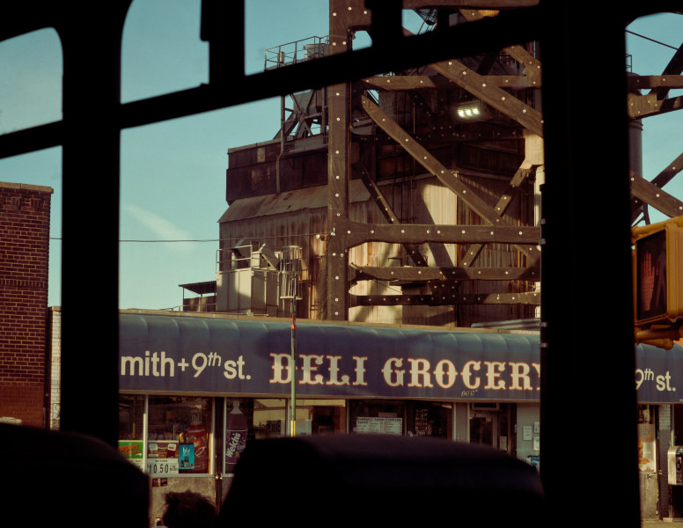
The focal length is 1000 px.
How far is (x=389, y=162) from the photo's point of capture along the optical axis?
31.8 m

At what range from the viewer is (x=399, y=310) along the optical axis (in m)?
30.6

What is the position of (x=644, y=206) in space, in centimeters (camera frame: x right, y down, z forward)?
(942, -179, 3111)

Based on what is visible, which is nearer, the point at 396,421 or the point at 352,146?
the point at 396,421

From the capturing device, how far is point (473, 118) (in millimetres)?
29297

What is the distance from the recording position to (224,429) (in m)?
19.8

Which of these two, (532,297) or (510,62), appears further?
(510,62)

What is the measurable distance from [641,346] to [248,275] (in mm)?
10586

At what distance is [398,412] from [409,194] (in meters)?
11.0

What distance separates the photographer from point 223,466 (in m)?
19.7

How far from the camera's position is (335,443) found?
7.08ft

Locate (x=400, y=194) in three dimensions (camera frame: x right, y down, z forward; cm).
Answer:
(187, -217, 3147)

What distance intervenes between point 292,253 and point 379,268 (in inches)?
251

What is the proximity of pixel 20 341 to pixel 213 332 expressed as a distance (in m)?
3.67

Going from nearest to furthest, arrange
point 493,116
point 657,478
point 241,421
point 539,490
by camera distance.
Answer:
point 539,490, point 241,421, point 657,478, point 493,116

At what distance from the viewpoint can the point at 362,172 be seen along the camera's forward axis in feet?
101

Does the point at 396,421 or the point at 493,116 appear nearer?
the point at 396,421

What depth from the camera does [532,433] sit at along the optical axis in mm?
23031

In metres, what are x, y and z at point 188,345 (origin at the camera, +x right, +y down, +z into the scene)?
(-2.94, 1.57, 19.28)

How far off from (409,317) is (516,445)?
855 centimetres

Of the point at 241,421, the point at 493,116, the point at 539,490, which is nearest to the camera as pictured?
the point at 539,490

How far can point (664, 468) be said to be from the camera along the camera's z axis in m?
24.1

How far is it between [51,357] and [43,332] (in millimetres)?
521
